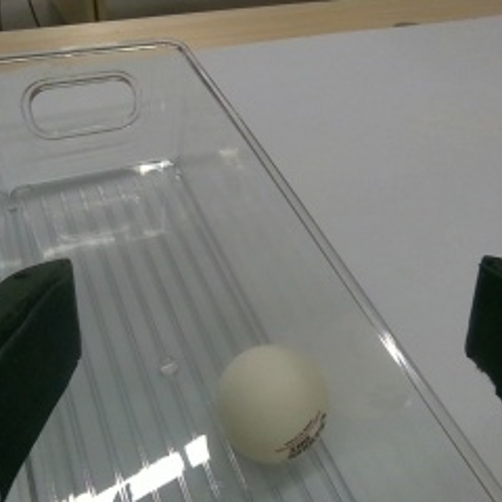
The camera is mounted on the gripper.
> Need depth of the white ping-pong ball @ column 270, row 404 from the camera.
The white ping-pong ball @ column 270, row 404 has a depth from the camera of 14.7 centimeters.
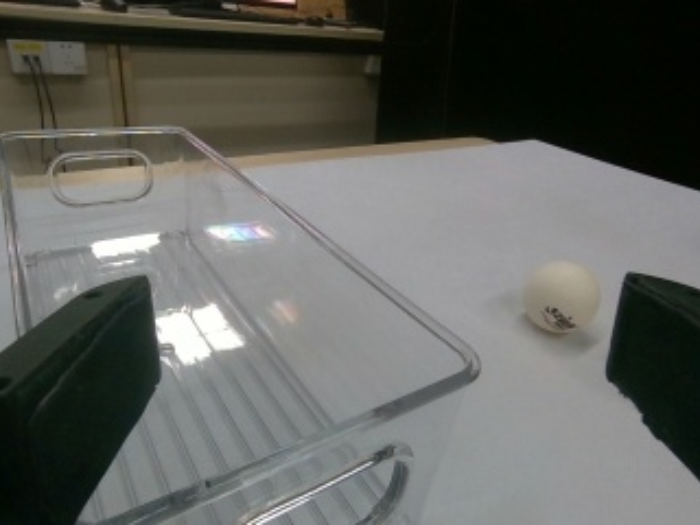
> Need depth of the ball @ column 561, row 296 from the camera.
The ball @ column 561, row 296 has a depth from the camera of 24.7 centimeters.
